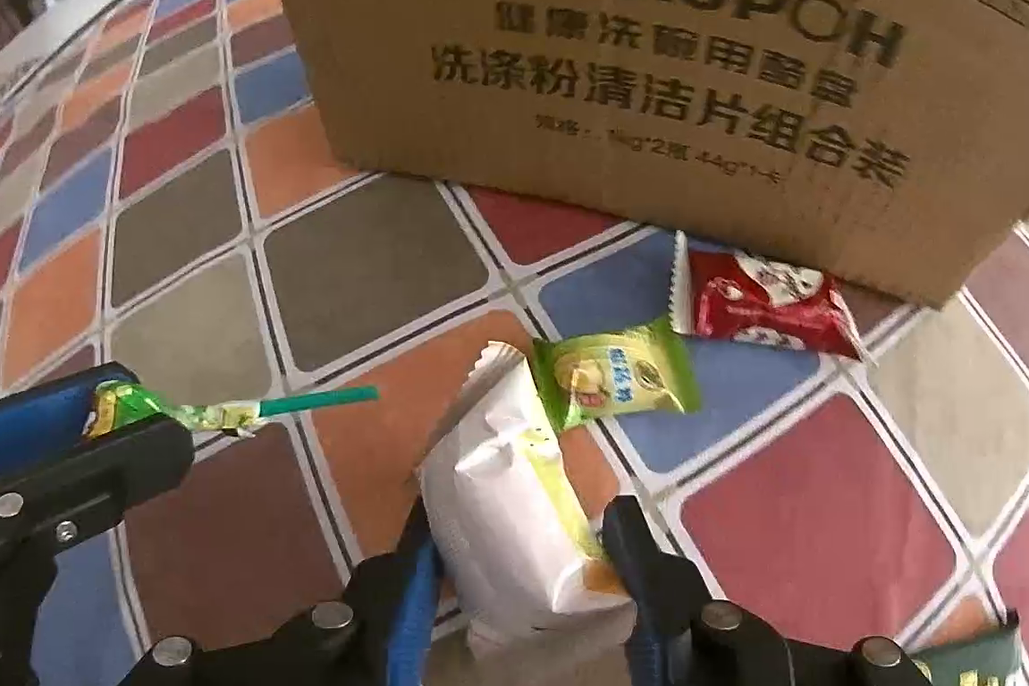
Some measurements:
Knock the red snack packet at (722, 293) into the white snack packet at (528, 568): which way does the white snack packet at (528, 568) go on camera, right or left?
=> Left
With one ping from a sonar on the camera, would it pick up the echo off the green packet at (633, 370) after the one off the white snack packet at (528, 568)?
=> Yes
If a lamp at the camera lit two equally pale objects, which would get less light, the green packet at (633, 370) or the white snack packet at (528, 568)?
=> The green packet
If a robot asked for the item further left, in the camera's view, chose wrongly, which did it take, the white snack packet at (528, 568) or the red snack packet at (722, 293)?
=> The red snack packet
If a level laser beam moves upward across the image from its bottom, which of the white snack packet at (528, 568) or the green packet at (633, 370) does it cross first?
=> The white snack packet
